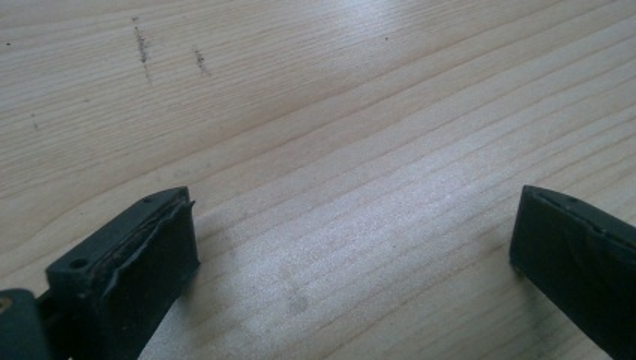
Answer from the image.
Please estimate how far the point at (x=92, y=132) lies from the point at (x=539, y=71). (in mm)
173 mm

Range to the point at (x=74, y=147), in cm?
11.4 cm

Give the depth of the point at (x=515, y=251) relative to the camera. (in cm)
9.2 cm

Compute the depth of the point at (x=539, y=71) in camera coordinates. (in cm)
13.0 cm

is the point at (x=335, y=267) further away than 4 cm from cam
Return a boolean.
true

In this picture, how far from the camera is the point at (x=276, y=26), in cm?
14.2 cm

